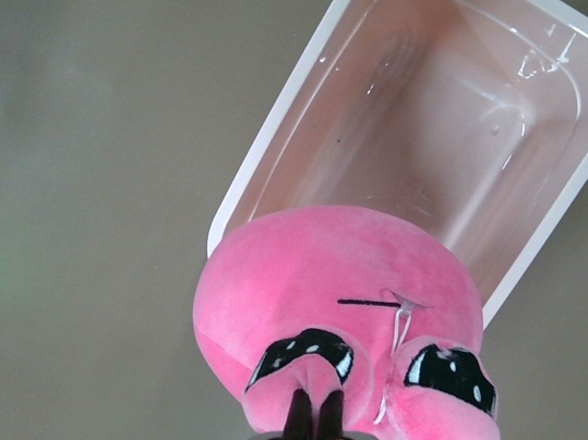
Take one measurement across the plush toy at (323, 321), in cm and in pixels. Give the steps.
Real span ≈ 15.3 cm
Endpoints: (195, 298), (479, 350)
Span in pixels = √((479 − 195)² + (350 − 298)²) = 289 px
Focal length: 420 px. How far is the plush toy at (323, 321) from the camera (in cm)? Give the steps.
Depth = focal length × real span ÷ span in pixels = 420 × 15.3 ÷ 289 = 22.2 cm
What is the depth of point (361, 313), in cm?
20.4
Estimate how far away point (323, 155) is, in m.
0.466
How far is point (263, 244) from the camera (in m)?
0.235
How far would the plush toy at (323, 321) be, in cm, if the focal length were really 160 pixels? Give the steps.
Depth = focal length × real span ÷ span in pixels = 160 × 15.3 ÷ 289 = 8.5 cm
